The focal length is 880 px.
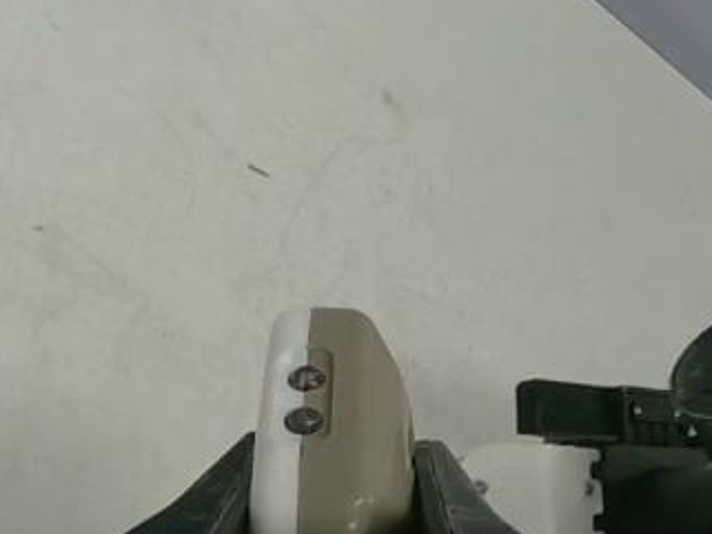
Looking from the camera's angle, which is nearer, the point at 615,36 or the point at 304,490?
the point at 304,490

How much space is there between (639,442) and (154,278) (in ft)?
0.71

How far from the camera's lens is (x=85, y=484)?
320 mm

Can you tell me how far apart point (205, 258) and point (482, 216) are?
0.710ft

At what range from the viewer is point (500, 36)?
65.6 cm

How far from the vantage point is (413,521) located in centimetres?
11.5

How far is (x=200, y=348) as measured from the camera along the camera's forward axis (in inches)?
14.85

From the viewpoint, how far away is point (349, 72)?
20.56 inches

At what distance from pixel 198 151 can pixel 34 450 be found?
0.17m

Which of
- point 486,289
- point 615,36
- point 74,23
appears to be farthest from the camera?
point 615,36

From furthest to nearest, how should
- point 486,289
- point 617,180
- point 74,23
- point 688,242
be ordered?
point 688,242
point 617,180
point 486,289
point 74,23

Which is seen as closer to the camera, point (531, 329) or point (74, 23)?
point (74, 23)

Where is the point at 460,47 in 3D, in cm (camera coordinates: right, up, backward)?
(7.2, 14.9, -61.4)

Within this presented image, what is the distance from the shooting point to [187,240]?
0.40 meters

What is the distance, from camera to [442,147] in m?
0.55

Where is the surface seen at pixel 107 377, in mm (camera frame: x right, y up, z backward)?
(-98, -44, -344)

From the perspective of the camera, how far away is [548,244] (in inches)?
23.36

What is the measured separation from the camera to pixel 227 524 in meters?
0.10

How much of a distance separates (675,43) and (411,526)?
889 mm

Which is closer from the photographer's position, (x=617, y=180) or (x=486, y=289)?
(x=486, y=289)

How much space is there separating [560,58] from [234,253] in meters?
0.40

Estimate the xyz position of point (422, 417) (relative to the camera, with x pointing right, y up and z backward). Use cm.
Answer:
(3.5, -7.9, -45.0)

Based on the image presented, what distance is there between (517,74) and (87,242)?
0.39m
